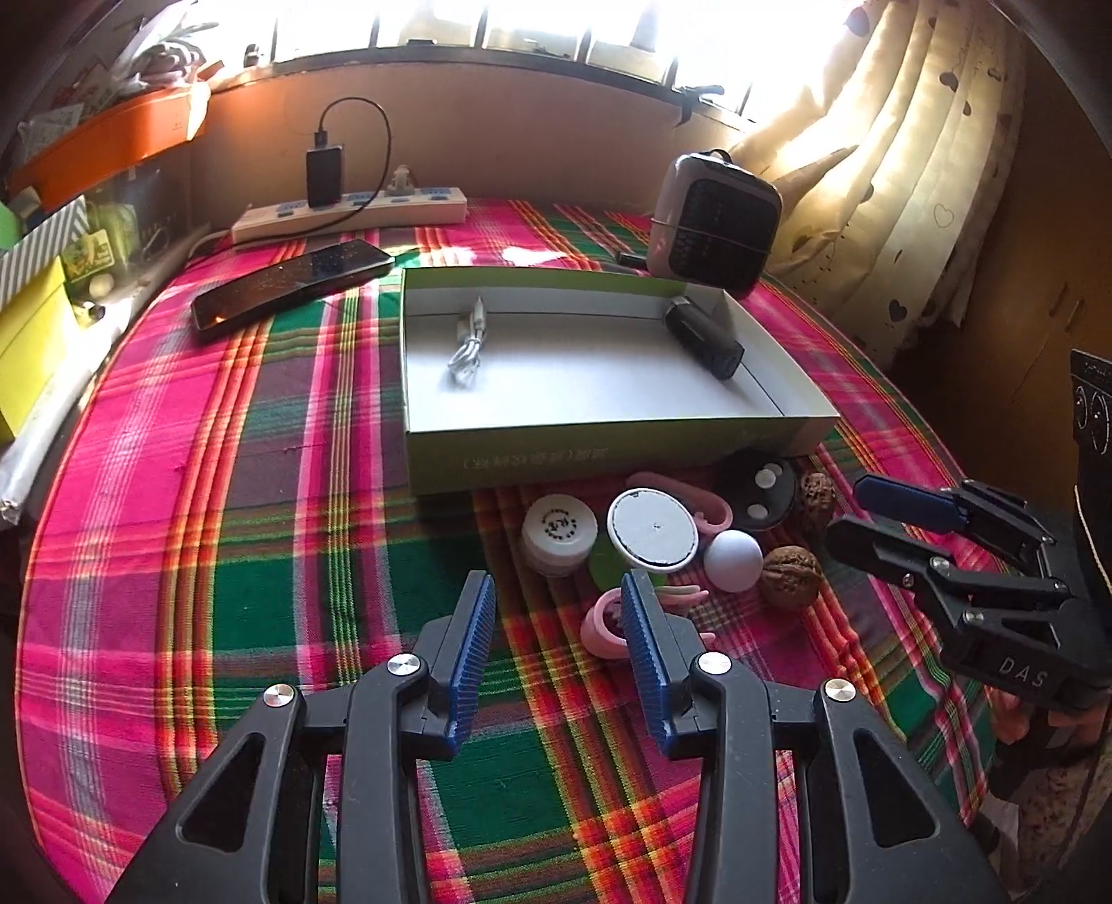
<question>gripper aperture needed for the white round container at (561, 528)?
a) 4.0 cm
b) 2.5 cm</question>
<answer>b</answer>
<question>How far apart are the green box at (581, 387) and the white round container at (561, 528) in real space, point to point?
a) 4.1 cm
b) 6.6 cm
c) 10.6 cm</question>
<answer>c</answer>
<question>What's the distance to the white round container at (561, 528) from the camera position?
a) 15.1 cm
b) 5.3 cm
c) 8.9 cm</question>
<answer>a</answer>
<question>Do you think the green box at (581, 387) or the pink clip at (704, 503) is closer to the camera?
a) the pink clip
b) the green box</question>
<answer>a</answer>
